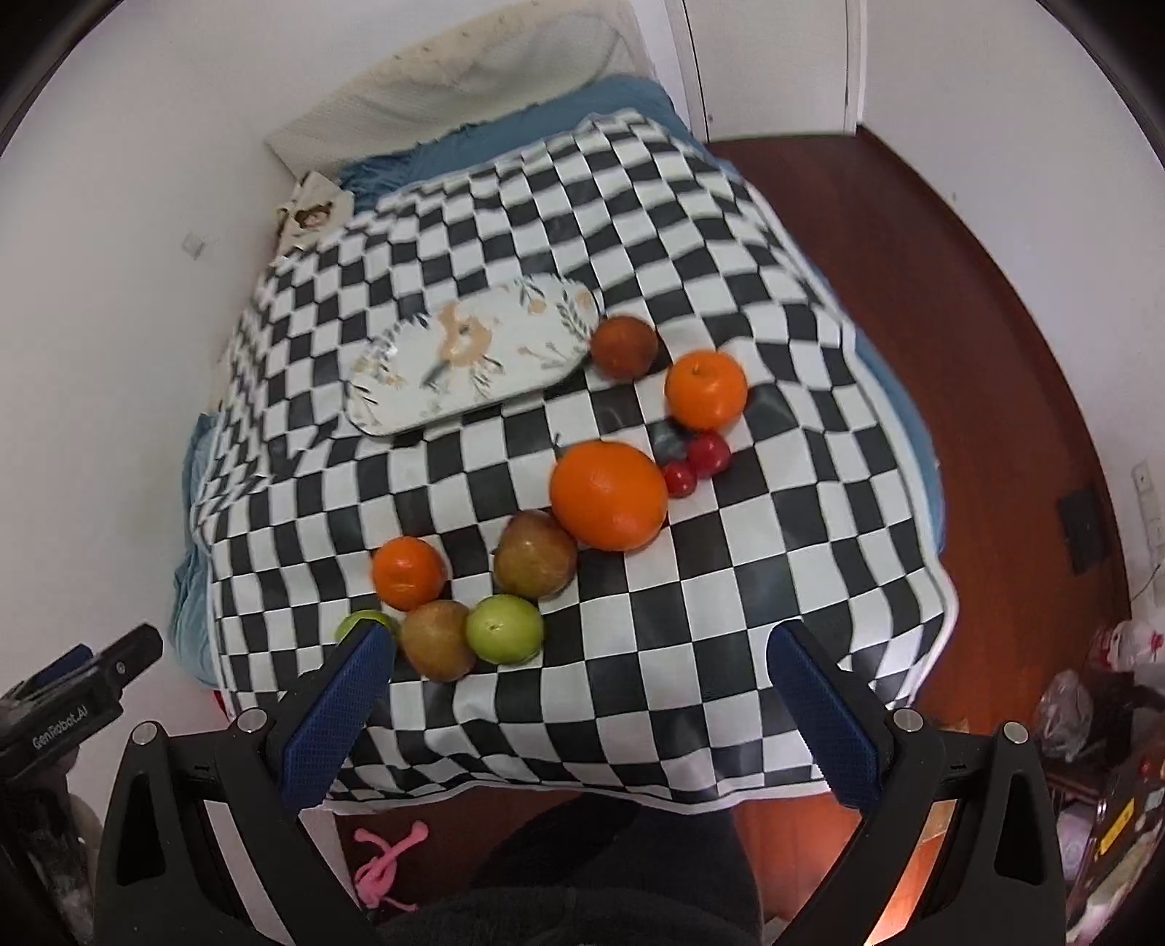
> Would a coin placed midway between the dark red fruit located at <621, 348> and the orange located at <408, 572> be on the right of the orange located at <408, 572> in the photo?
yes
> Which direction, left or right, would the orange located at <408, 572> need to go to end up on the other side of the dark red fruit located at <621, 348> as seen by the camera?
right
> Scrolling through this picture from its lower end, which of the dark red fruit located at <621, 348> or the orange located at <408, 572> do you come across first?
the orange
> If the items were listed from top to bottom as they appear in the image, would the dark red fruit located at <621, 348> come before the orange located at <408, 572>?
yes
